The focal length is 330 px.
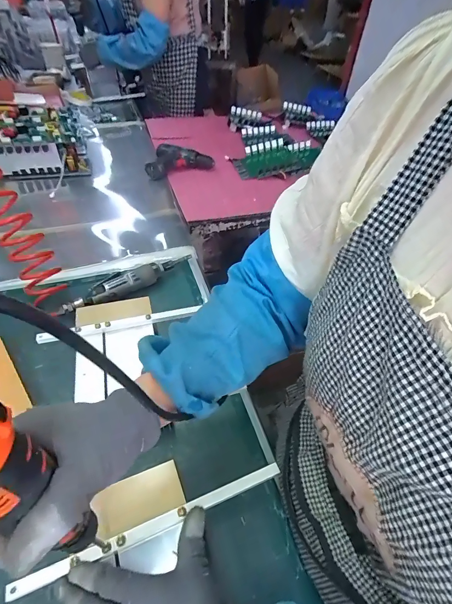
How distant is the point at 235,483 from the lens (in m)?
0.371

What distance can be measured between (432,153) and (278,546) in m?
0.429

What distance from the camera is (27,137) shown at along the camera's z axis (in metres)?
0.940

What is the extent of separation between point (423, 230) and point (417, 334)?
60 millimetres

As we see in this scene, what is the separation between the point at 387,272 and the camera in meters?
0.195

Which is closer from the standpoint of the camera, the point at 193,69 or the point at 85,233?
the point at 85,233

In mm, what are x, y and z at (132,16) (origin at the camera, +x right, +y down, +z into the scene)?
(-404, -1230, 1416)

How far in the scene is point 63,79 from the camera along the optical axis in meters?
1.675

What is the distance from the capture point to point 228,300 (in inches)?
13.04

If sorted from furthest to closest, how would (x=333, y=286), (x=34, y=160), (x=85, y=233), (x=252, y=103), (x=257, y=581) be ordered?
(x=252, y=103), (x=34, y=160), (x=85, y=233), (x=257, y=581), (x=333, y=286)

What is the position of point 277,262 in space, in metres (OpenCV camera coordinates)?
(0.047, -0.037, 0.302)

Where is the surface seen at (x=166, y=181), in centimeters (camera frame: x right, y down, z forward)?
(-18.3, -37.1, 101.2)

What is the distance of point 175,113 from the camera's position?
1.530 meters

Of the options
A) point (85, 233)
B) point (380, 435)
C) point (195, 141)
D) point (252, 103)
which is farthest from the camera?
point (252, 103)

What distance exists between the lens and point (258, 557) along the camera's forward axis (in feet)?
1.245

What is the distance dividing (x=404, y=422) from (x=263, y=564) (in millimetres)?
316

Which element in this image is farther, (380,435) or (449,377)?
(380,435)

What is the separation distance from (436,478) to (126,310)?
1.735 feet

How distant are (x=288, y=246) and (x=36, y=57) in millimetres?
2222

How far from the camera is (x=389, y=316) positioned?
0.189m

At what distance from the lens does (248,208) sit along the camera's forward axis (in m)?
1.052

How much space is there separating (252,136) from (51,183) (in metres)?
0.761

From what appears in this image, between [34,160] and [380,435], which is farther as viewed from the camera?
[34,160]
